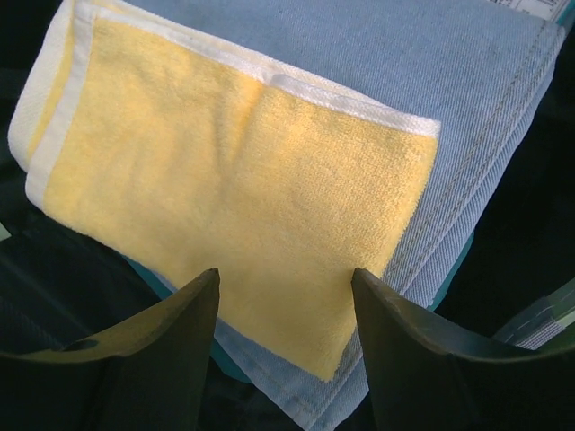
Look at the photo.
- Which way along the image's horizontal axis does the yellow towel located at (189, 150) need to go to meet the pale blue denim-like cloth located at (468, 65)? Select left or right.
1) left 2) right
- 2
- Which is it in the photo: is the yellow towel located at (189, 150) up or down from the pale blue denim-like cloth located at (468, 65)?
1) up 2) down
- 2
